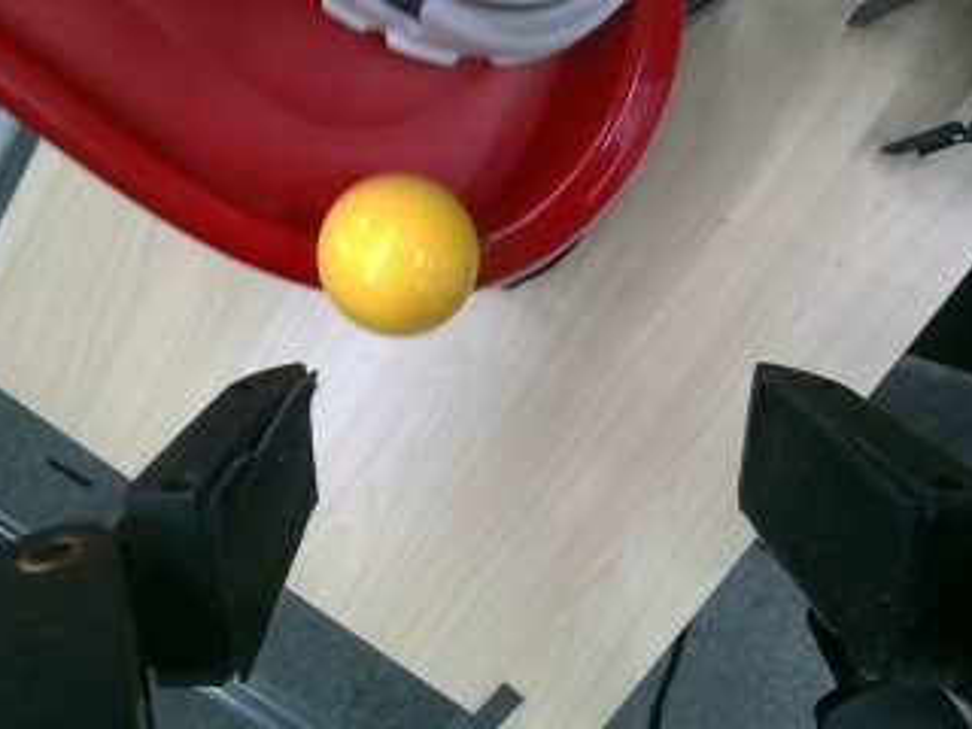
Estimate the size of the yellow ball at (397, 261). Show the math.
True size ≈ 3.0 cm
Endpoints: (397, 174), (397, 335)
Apparent size = 335 - 174 = 161 px
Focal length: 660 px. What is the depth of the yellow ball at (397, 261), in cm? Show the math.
Depth = focal length · true size / apparent size = 660 · 3.0 / 161 = 12.3 cm
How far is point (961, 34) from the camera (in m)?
0.41
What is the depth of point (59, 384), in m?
0.51
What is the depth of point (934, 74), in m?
0.41
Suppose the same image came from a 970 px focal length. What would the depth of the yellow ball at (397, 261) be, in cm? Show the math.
Depth = focal length · true size / apparent size = 970 · 3.0 / 161 = 18.1 cm
